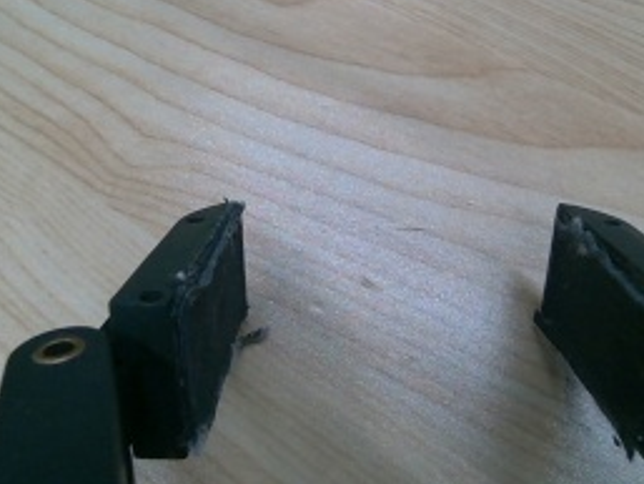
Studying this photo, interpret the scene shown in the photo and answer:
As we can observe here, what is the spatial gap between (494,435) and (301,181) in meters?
0.064

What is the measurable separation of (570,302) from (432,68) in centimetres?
7.5

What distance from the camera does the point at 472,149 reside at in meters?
0.123

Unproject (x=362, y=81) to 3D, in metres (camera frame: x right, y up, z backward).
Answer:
(0.010, 0.040, -0.134)

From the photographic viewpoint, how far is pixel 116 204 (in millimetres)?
120

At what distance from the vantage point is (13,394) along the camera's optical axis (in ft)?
0.191

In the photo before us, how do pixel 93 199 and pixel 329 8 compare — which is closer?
pixel 93 199

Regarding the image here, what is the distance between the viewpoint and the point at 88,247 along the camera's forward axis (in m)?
0.116

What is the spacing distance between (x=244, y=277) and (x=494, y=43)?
9.0 cm

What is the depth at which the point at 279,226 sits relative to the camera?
116 millimetres

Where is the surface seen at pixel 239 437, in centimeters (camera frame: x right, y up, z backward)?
(-1.4, -3.4, -9.7)

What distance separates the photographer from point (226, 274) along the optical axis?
0.083 metres

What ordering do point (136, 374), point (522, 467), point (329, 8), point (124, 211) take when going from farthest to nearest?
point (329, 8), point (124, 211), point (522, 467), point (136, 374)

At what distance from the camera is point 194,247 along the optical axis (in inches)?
3.07

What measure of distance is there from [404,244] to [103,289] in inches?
2.41

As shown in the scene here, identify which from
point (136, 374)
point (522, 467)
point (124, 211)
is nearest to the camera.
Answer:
point (136, 374)

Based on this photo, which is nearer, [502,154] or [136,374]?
[136,374]

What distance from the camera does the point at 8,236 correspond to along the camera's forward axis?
0.118m

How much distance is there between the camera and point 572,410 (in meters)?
0.096

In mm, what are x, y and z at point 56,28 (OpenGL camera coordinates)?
(-71, 57, -147)

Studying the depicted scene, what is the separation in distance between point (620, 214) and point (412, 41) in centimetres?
6.7

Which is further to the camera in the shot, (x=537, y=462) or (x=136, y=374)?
(x=537, y=462)

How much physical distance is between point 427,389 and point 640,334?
1.61 inches
